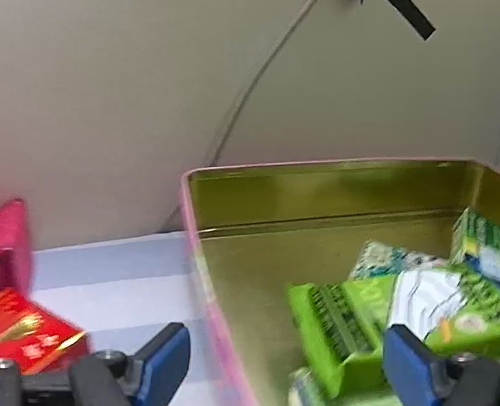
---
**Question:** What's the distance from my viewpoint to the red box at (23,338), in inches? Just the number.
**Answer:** 10.4

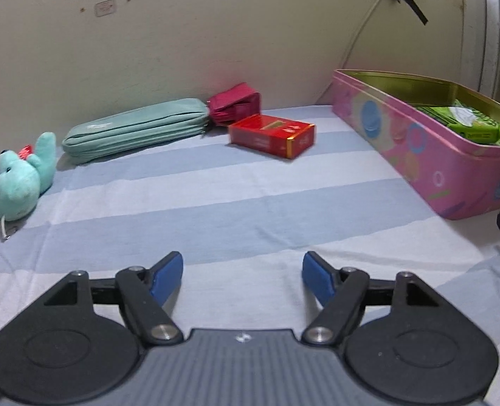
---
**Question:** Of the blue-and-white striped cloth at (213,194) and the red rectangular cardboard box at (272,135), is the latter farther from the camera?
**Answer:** yes

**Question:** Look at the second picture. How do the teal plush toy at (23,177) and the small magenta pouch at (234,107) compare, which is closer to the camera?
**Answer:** teal plush toy

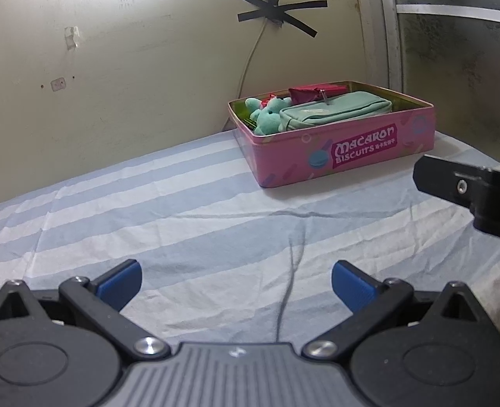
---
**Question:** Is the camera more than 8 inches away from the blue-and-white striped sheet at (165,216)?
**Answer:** yes

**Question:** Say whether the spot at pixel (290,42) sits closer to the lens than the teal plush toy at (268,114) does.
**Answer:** no

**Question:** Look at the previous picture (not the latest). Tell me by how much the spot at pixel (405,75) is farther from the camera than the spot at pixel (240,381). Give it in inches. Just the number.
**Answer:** 12.8

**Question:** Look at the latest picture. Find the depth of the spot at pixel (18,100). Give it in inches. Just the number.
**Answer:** 17.7

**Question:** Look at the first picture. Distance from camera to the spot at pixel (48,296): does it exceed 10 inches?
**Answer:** yes

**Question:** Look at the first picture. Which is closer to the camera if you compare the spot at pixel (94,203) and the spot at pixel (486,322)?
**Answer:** spot at pixel (486,322)

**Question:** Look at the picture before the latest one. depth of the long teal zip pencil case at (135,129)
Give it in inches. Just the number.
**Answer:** 12.1

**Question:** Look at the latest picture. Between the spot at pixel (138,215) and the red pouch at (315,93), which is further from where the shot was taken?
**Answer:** red pouch at (315,93)

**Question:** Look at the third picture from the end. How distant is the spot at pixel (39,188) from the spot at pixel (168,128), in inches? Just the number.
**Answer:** 4.8

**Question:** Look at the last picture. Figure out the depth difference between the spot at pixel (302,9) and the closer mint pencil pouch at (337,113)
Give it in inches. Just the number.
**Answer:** 5.8

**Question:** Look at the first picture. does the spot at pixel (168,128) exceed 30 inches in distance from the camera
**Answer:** no

